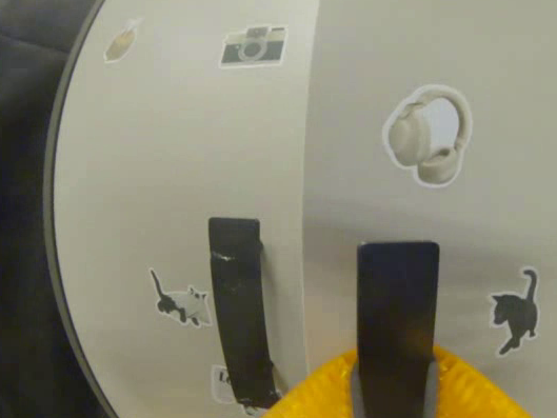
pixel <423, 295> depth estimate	11.2cm
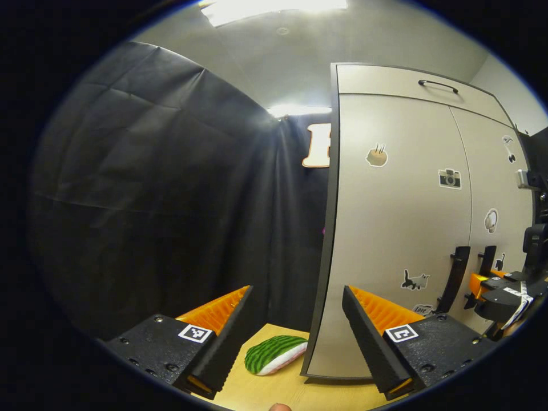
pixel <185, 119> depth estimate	50.3cm
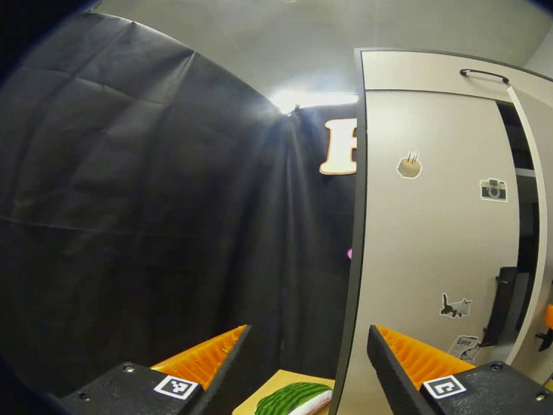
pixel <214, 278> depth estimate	69.0cm
